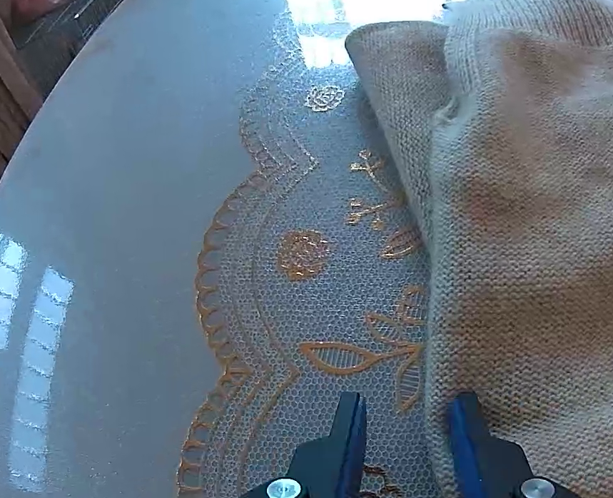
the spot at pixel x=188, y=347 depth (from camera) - 17.4 centimeters
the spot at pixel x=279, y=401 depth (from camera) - 15.4 centimeters
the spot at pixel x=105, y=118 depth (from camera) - 27.8 centimeters
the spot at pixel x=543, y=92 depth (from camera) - 15.9 centimeters
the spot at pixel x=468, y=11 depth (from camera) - 19.7 centimeters
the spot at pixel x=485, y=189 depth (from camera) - 13.4 centimeters
